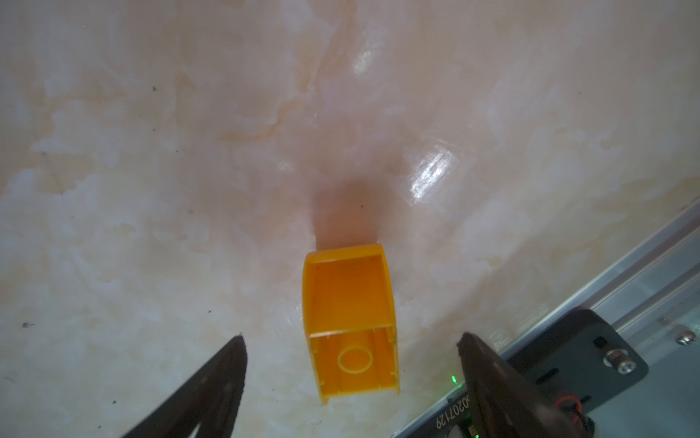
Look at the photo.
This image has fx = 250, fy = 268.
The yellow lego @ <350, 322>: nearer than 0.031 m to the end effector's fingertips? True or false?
True

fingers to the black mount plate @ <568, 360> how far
That's about 14.4 cm.

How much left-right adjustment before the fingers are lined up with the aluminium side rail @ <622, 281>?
I'd say 15.5 cm to the right.

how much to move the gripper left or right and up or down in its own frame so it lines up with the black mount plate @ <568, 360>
The gripper should go 13.0 cm to the right and 5.4 cm down.

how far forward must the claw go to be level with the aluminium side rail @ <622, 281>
4.4 cm along the approach axis.

